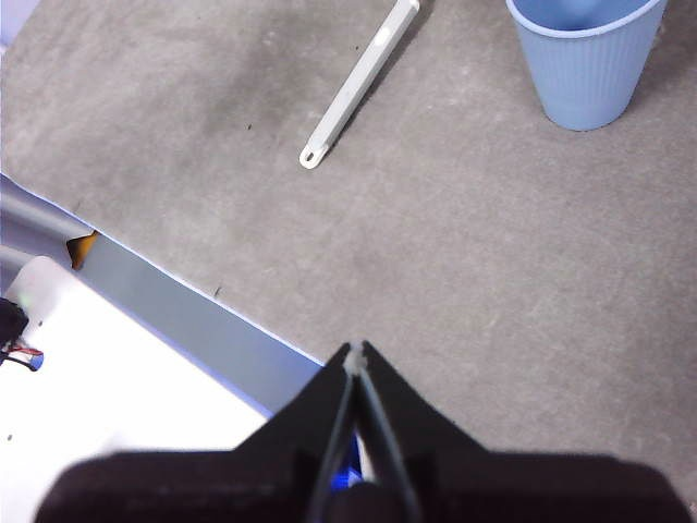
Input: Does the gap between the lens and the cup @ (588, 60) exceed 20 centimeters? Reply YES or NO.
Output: YES.
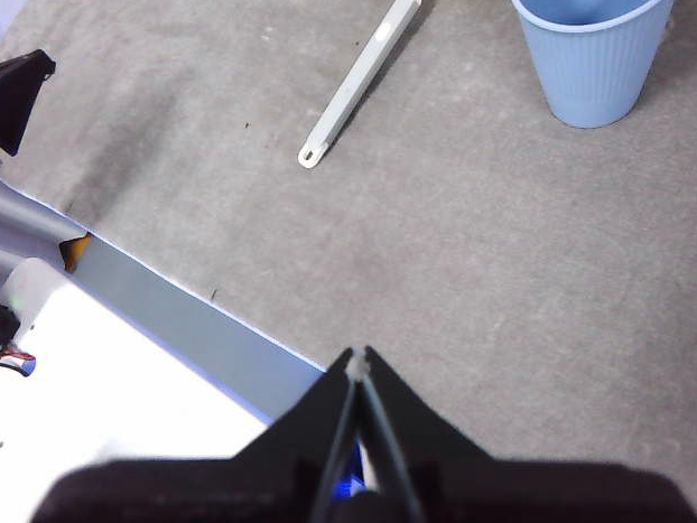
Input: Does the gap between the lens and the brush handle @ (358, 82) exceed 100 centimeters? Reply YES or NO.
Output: NO.
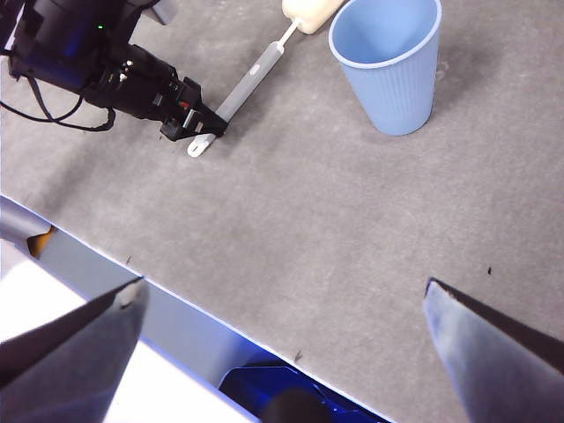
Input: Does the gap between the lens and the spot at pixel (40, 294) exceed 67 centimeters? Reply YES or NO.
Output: NO.
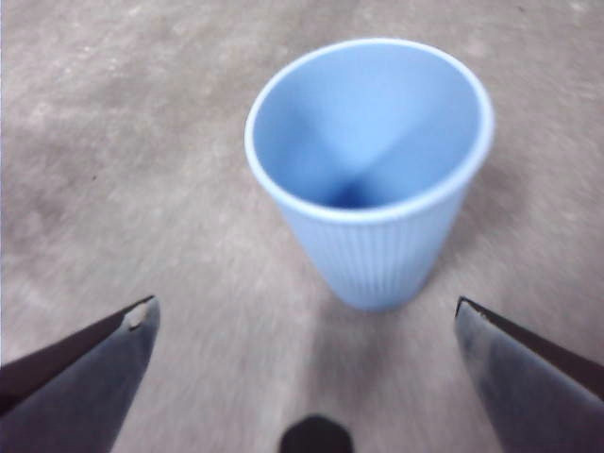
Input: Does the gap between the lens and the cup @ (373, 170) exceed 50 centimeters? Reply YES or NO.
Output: NO.
